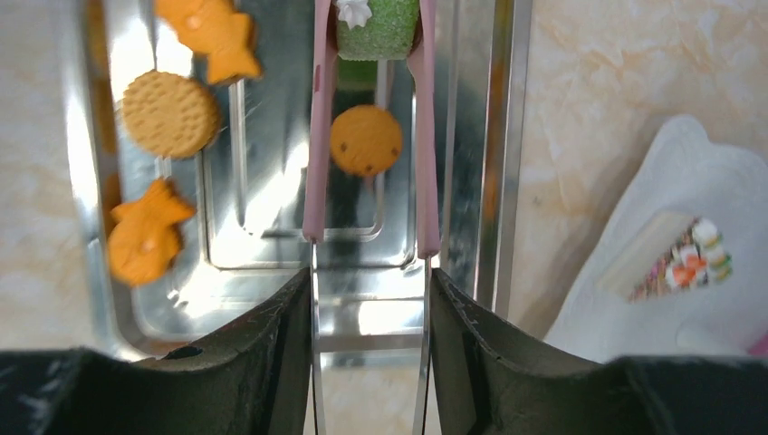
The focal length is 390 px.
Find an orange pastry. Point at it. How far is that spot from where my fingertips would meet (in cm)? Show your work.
Where the fingertips would meet: pixel (373, 274), depth: about 14.9 cm
Orange pastry: pixel (145, 240), depth: about 22.2 cm
Forward = object depth - fingertip depth = 22.2 - 14.9 = 7.3 cm
Right of the fingertips: about -13.2 cm
Down from the fingertips: about -0.9 cm
Straight-line distance = sqrt(forward^2 + right^2 + down^2) = sqrt(7.3^2 + (-13.2)^2 + (-0.9)^2) = 15.1 cm
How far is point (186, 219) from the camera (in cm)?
23.7
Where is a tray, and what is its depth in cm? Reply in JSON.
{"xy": [241, 181], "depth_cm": 23.8}
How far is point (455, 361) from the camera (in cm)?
9.4
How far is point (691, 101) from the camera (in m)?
0.262
